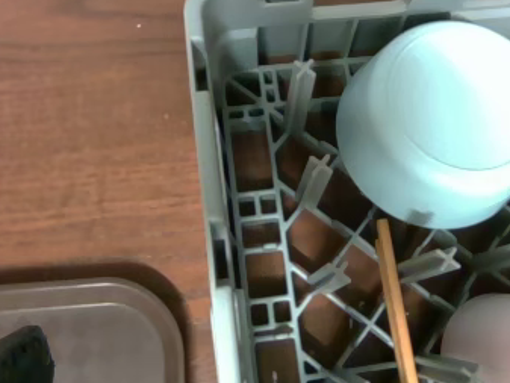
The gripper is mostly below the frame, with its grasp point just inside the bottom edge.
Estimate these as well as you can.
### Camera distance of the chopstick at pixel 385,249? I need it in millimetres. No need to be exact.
294 mm

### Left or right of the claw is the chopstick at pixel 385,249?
right

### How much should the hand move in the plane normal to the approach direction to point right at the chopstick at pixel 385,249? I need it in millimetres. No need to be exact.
right: 62 mm, down: 85 mm

